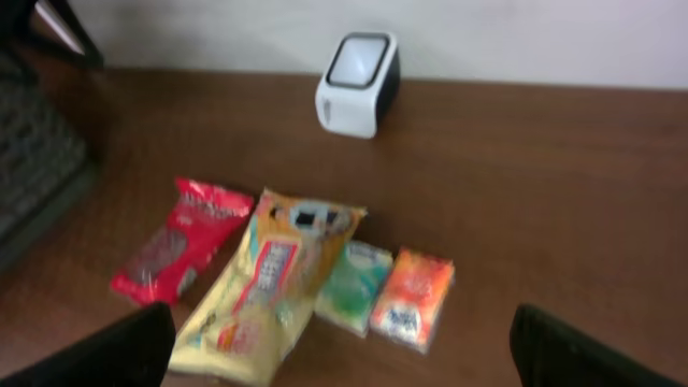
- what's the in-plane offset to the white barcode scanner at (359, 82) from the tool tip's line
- right by 21 millimetres, up by 14 millimetres
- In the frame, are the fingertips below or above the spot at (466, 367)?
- above
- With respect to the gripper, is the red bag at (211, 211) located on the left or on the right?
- left
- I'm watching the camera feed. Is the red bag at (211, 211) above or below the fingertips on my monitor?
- above
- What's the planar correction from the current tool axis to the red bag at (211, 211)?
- left by 157 millimetres, down by 122 millimetres
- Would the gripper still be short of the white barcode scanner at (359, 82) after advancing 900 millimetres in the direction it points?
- no
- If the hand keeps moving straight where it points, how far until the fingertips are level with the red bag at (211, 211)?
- approx. 295 millimetres
